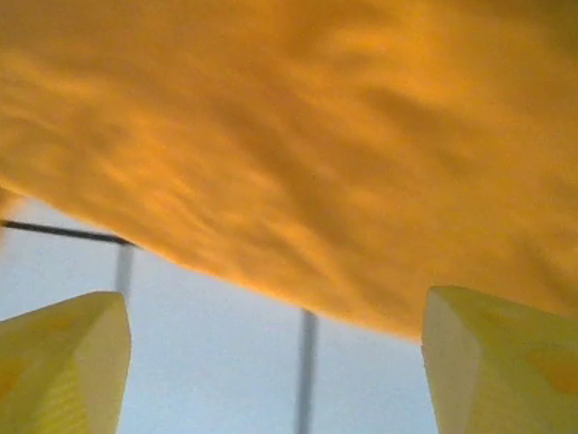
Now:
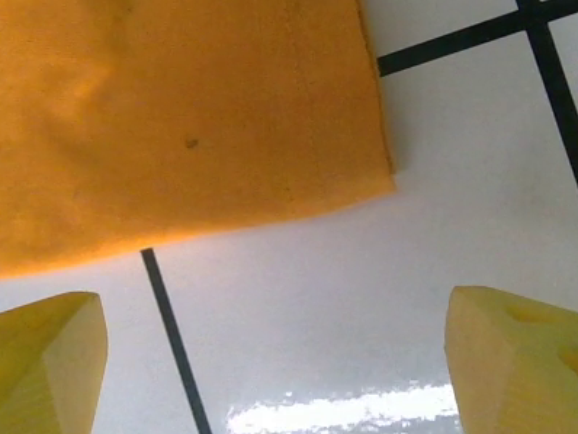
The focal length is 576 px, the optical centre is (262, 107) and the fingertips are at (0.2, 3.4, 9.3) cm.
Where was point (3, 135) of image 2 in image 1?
[498, 254]
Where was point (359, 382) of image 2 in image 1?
out of view
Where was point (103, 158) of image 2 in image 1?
out of view
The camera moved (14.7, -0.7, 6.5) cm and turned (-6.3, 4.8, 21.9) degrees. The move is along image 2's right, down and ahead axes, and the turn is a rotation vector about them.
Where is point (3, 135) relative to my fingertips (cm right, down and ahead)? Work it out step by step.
In image 1: (498, 254)
Lens distortion: small
Corrected for the turn = (498, 254) rotated by (6.3, -4.8, -21.9) degrees = (466, 101)
Parallax in x = 466 - 3 = 463 px
Pixels from centre = 466 - 262 = 204 px
Depth = (focal length × move right - pixels from centre × move ahead) / parallax = (576 × 14.7 - 204 × 6.5) / 463 = (8467.2 - 1326) / 463 = 7141.2 / 463 = 15.4 cm
Right of the camera = (x - centre x) × depth / focal length = (3 - 262) × 15.4 / 576 = -6.9 cm
Down from the camera = (y - centre y) × depth / focal length = (135 - 107) × 15.4 / 576 = 0.7 cm
From the fingertips = (right, down, depth) - fingertips = (-6.9, 0.7, 15.4) - (0.2, 3.4, 9.3) = (-7.1, -2.7, 6.1) cm
Between the fingers? no
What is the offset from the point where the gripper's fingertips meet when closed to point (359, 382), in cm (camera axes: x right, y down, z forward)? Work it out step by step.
In image 1: out of view, so can't triangulate
Depth by eye ≈ 12.5 cm
Right of the camera = (x - centre x) × depth / focal length = (359 - 262) × 12.5 / 576 = 2.1 cm
Down from the camera = (y - centre y) × depth / focal length = (382 - 107) × 12.5 / 576 = 6.0 cm
From the fingertips = (right, down, depth) - fingertips = (2.1, 6.0, 12.5) - (0.2, 3.4, 9.3) = (1.9, 2.6, 3.2) cm
Between the fingers? no
